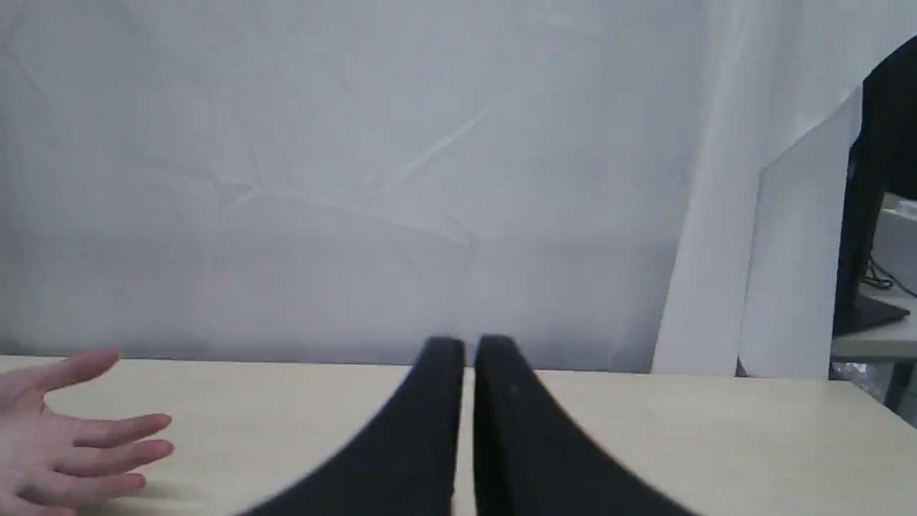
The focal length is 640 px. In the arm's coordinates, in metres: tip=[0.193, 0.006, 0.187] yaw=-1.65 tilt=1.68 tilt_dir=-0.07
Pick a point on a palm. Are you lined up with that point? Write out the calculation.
Palm: at (68, 456)
Where the gripper would land if lowered vertically: below the picture
Error right in the picture ≈ -0.245 m
Error up in the picture ≈ 0.257 m
Picture right, in the arm's axes = (cos(yaw), sin(yaw)) = (cos(-1.65), sin(-1.65)) = (-0.079, -0.997)
Picture up, in the arm's axes = (-sin(yaw), cos(yaw)) = (0.997, -0.079)
Move = error right × picture right + error up × picture up = -0.245 × (-0.079, -0.997) + 0.257 × (0.997, -0.079) = (0.276, 0.224) m
New position = tip + move = (0.193, 0.006) + (0.276, 0.224) = (0.469, 0.230) m
Distance to move = √(0.276² + 0.224²) = 0.355 m
Lined up (within 0.02 m)? 0.355 ≥ 0.02, so no
